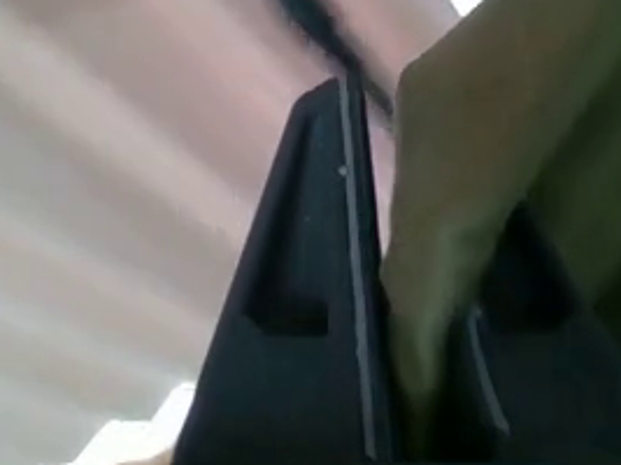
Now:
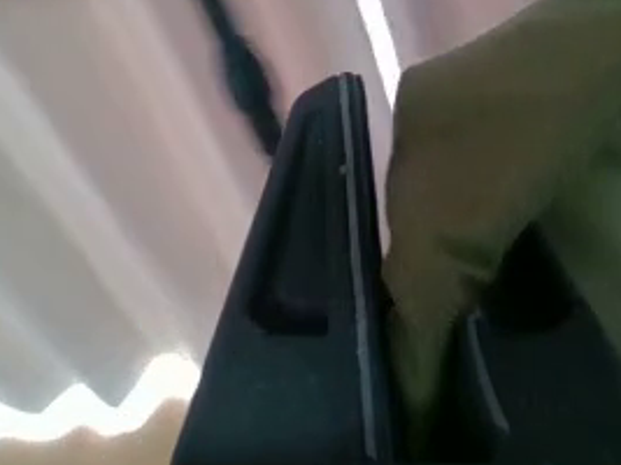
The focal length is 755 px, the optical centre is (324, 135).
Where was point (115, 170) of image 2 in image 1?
[215, 149]
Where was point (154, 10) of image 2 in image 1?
out of view
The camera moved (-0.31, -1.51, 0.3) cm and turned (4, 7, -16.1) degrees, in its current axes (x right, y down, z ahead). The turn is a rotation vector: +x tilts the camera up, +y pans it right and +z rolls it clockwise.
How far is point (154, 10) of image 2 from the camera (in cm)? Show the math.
In image 1: out of view, so can't triangulate
Depth by eye: about 72.4 cm
